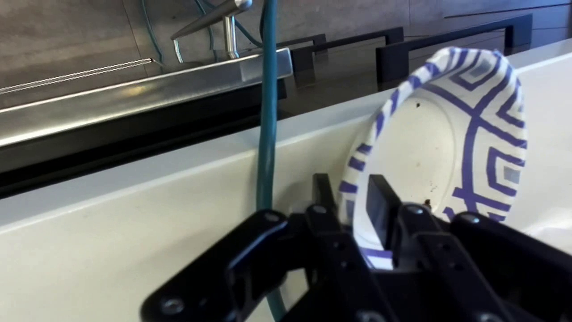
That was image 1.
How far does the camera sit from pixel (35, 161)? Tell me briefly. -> Approximately 19 centimeters.
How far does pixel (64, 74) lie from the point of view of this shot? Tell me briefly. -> 84 centimeters.
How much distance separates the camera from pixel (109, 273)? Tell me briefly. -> 16 centimeters or so.
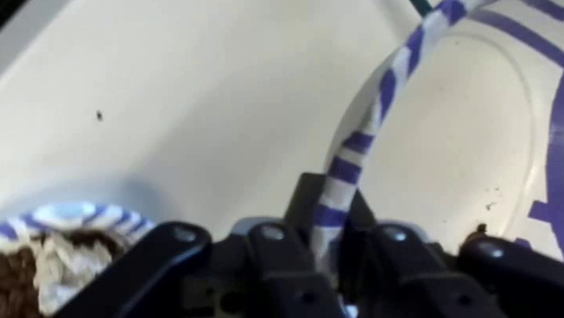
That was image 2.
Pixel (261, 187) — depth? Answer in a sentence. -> I'd say 38 centimeters.
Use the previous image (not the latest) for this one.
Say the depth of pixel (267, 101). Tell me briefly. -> 18 centimeters from the camera.
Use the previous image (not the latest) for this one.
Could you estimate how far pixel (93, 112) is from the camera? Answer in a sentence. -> It's roughly 19 centimeters from the lens.
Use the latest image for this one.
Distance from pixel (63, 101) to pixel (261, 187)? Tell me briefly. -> ~15 centimeters
